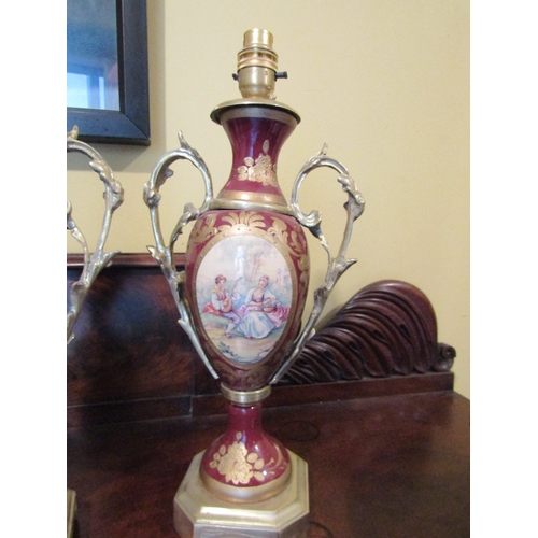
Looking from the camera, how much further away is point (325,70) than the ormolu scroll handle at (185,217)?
Around 21.5 centimetres deeper.
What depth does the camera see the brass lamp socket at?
Roughly 41.7 centimetres.
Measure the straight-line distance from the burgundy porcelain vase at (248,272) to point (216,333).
Approximately 5.9 centimetres.
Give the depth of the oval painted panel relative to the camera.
It's about 39.6 centimetres away.
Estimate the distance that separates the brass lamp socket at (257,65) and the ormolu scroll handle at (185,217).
Close to 14.1 centimetres.
